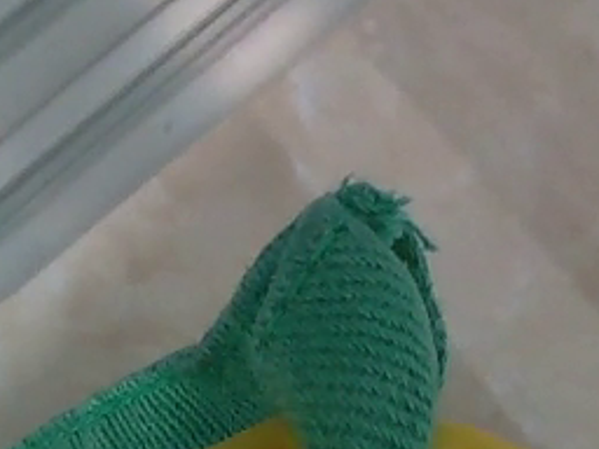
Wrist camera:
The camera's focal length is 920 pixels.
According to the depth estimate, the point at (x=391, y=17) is 224 millimetres from the camera.
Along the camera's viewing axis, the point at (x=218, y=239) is 221 millimetres out.
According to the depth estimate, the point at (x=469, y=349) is 230 millimetres from the camera.
